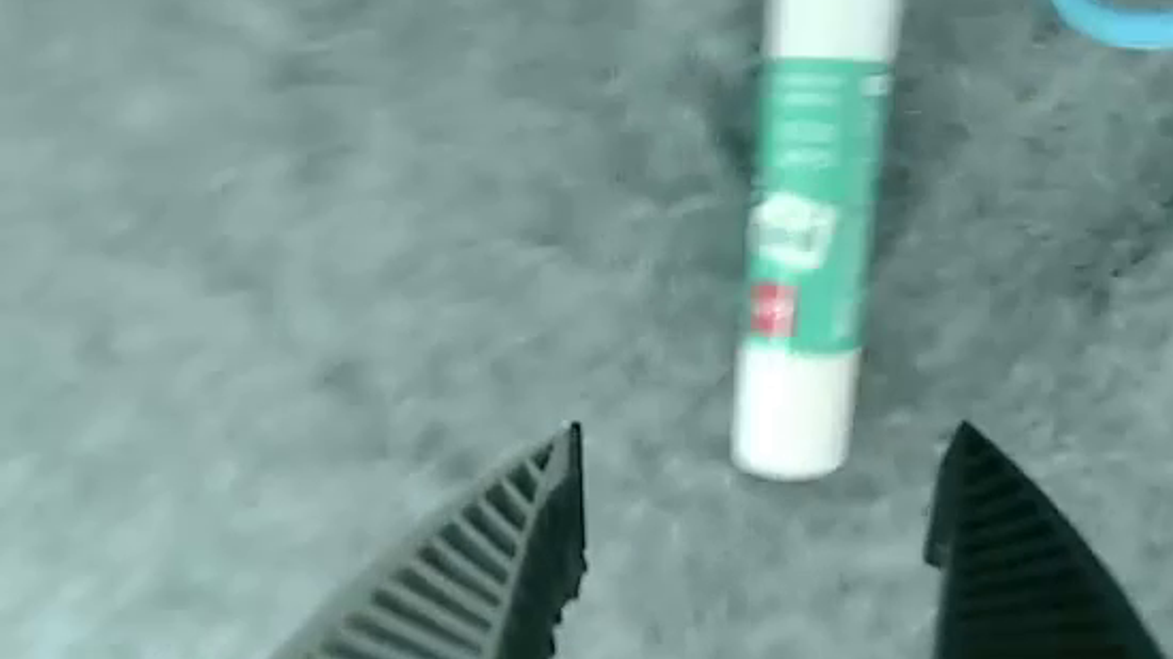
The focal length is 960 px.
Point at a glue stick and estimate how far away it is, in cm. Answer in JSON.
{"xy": [809, 250], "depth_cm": 15.9}
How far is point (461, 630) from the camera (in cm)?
9.3
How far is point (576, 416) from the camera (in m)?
0.184
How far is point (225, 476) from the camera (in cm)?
19.3
